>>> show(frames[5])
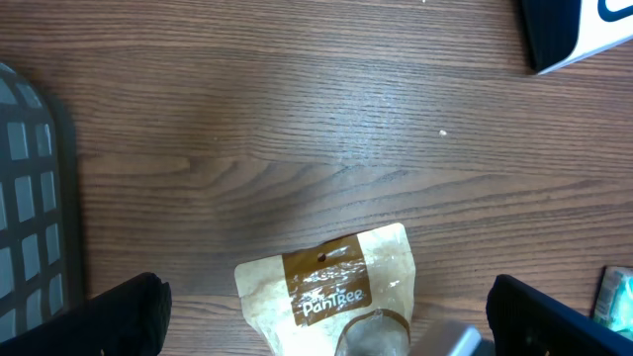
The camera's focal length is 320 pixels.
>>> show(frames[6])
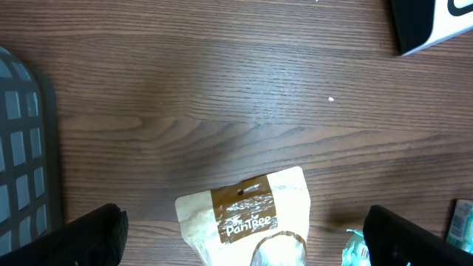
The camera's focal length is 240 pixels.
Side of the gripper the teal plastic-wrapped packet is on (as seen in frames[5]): right
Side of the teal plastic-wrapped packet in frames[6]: right.
